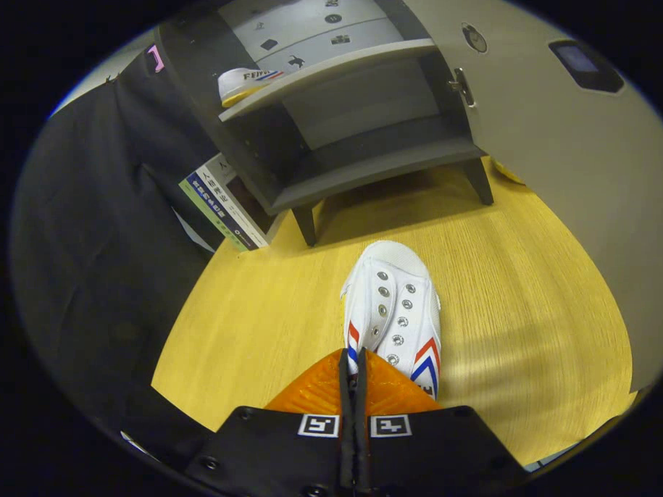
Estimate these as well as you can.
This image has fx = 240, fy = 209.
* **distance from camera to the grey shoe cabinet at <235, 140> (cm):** 28.8
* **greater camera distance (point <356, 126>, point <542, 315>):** point <356, 126>
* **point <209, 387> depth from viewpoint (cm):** 28.2
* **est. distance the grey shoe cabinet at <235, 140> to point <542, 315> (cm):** 45.2
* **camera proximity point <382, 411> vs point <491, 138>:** point <382, 411>
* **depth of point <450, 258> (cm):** 26.9
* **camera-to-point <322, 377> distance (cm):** 10.4
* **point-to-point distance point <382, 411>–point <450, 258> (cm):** 24.3
